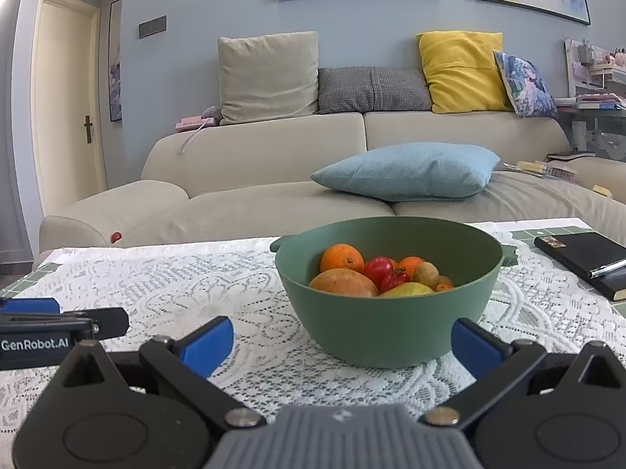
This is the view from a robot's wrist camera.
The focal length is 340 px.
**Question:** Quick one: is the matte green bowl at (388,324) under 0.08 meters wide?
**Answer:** Nope

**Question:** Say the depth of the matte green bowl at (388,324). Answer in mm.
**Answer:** 214 millimeters

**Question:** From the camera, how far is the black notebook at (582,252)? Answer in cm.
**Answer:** 41.0 centimeters

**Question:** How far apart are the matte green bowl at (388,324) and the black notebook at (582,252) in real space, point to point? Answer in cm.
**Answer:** 38.1 centimeters

